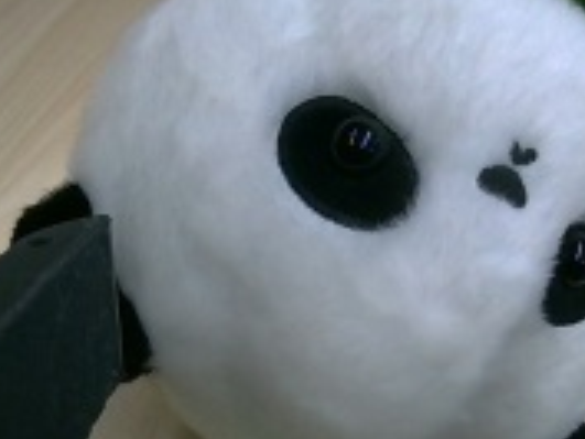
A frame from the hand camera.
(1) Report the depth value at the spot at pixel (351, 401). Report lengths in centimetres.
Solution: 12.3 centimetres
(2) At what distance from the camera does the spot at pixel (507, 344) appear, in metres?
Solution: 0.123 metres
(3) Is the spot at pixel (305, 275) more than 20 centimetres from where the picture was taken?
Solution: No
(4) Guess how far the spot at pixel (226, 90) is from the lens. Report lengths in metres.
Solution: 0.132 metres
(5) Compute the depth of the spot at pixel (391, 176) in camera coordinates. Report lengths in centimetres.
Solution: 12.4 centimetres
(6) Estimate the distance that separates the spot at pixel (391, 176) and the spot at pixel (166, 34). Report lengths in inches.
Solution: 2.1 inches
